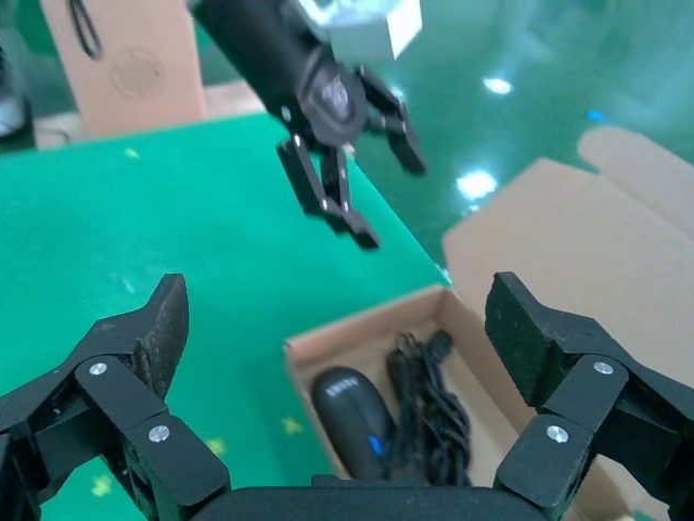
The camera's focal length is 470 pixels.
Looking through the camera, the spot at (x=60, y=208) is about 64.1 cm away.
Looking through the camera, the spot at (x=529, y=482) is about 7.4 cm away.
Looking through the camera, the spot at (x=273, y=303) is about 58.2 cm away.
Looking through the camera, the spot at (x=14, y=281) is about 54.2 cm away.
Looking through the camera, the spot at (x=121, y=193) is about 68.3 cm away.
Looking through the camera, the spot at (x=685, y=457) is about 9.6 cm away.
